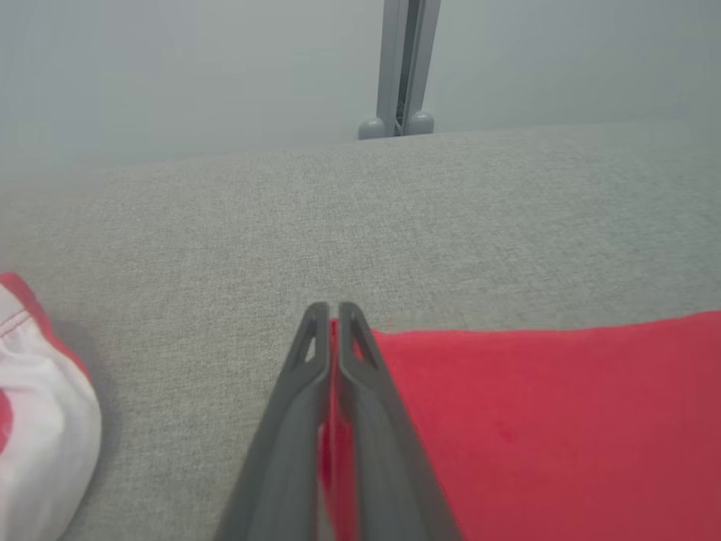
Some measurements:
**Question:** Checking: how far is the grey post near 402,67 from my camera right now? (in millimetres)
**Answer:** Estimated at 509mm.

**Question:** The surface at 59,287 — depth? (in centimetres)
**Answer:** 17.0cm from the camera.

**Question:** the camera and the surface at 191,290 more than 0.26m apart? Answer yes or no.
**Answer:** no

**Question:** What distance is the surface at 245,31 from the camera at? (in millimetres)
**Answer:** Close to 431mm.

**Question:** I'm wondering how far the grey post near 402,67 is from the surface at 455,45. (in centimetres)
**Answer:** My estimate is 7.1cm.

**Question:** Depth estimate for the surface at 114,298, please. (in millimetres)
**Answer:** The surface at 114,298 sits about 165mm away.

